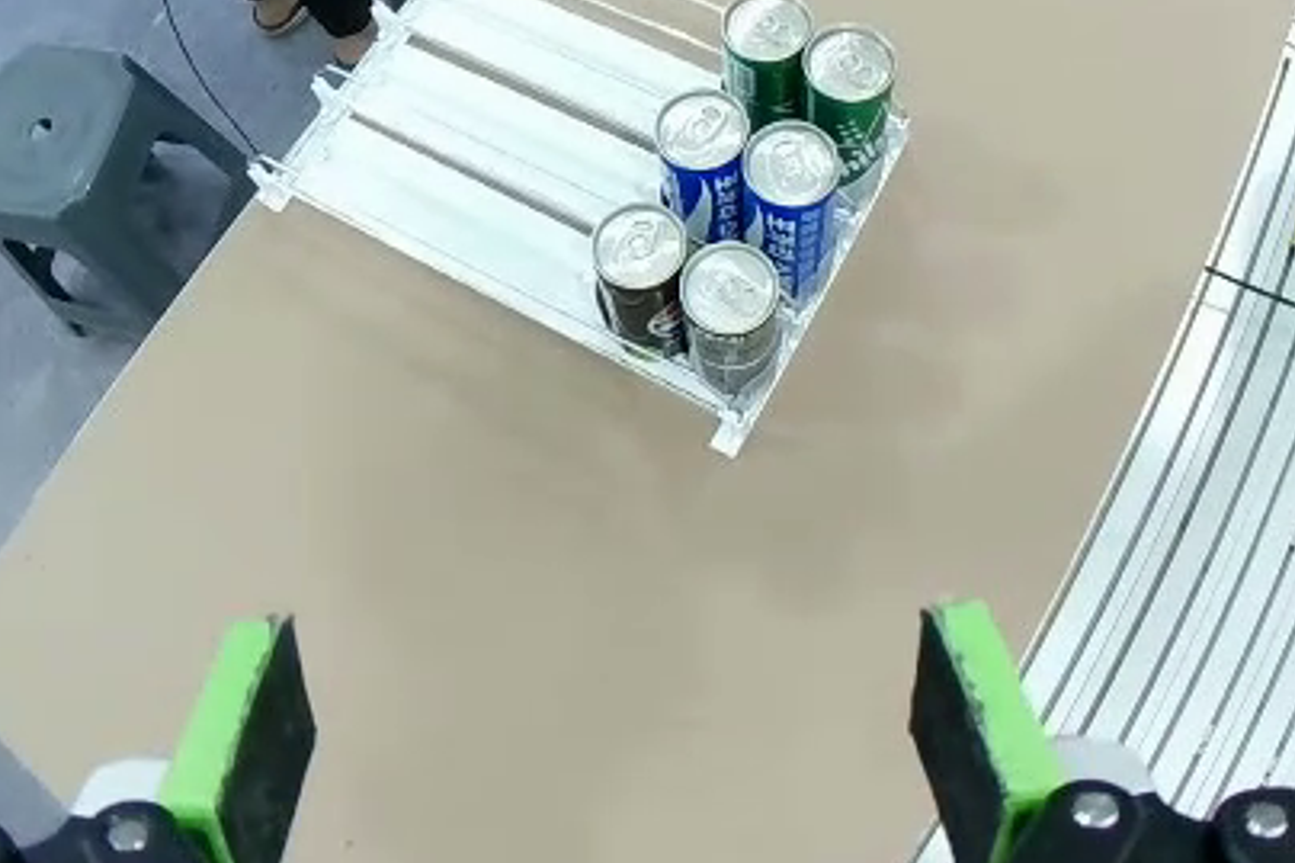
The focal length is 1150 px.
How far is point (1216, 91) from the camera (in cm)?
74.6
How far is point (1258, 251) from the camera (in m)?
0.83
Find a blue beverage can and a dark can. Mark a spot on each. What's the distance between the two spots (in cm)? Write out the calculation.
Blue beverage can: at (790, 158), depth: about 59.9 cm
Dark can: at (642, 245), depth: about 61.0 cm
Difference across the image: about 9.0 cm
Depth difference = 61.0 - 59.9 = 1.1 cm
Total distance = sqrt(difference across the image^2 + depth difference^2) = sqrt(9.0^2 + 1.1^2) = 9.1 cm
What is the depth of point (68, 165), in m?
1.40
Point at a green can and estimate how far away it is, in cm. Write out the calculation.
Position in the image: (847, 62)
Edges: (809, 105), (889, 105)
Size in the image = 889 - 809 = 80 px
Physical size: about 4.5 cm
Depth = focal length * physical size / size in the image = 1150 * 4.5 / 80 = 64.7 cm
